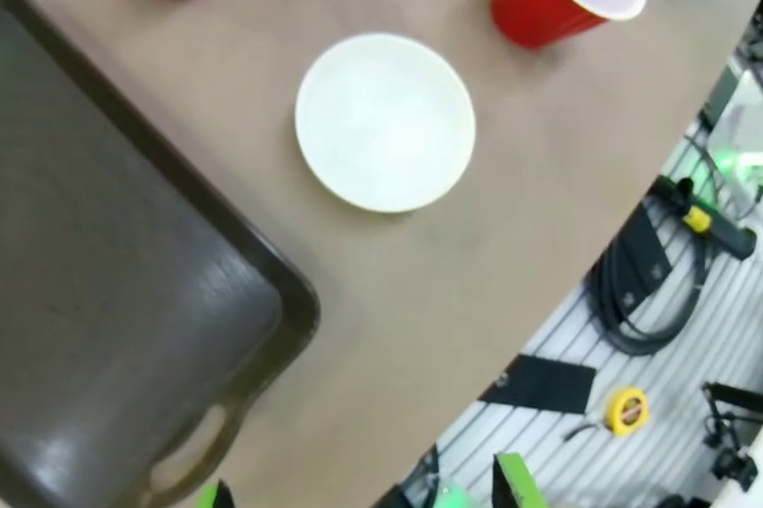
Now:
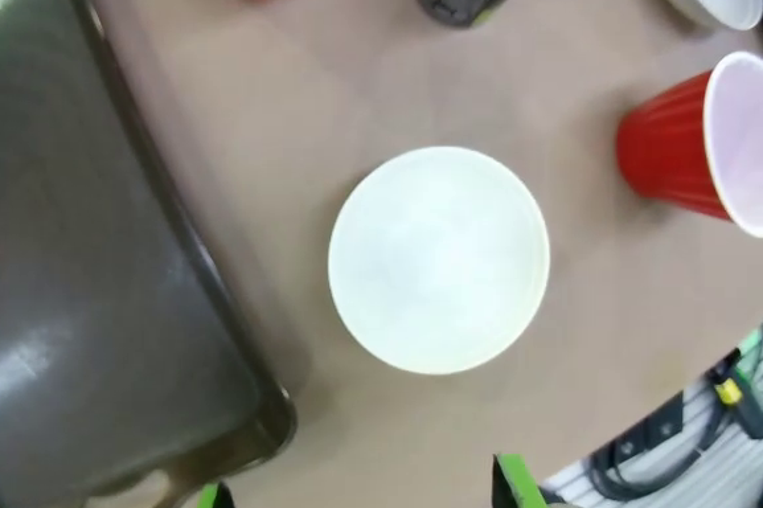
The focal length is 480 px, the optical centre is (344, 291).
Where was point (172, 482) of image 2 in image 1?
[227, 408]
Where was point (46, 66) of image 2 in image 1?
[28, 94]
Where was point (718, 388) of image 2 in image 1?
[686, 219]
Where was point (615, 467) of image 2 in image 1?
[626, 321]
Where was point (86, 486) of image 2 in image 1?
[147, 453]
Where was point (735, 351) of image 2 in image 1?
[686, 180]
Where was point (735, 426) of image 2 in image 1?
[723, 255]
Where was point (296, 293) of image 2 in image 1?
[282, 200]
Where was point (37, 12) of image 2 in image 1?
[8, 58]
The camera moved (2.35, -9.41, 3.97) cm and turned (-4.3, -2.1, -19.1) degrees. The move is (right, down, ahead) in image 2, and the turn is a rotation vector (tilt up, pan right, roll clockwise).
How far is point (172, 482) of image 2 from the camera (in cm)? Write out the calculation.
Match in image 1: (227, 408)
Lens distortion: too large to triangulate
Depth by eye: about 27.7 cm
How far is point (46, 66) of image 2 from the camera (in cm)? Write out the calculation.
Match in image 1: (28, 94)
Lens distortion: too large to triangulate
Depth by eye: about 23.2 cm
